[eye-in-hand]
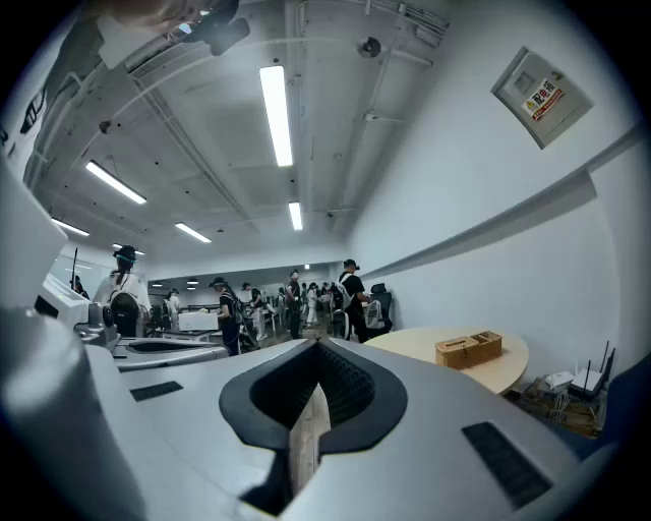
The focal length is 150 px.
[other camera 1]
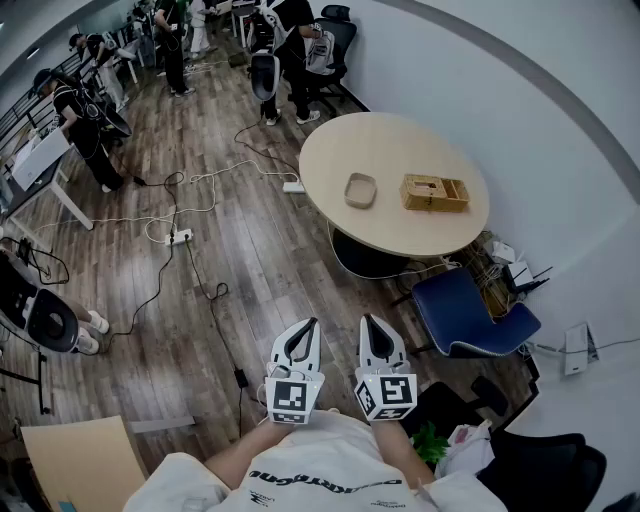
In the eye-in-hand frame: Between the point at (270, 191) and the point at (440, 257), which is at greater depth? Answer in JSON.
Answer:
{"estimate": "point at (270, 191)"}
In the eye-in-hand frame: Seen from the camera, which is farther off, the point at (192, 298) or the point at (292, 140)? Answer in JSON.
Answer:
{"estimate": "point at (192, 298)"}
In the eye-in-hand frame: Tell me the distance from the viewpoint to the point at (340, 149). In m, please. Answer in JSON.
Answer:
{"estimate_m": 2.20}
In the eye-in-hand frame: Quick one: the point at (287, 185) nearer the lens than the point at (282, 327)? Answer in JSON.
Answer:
{"estimate": true}
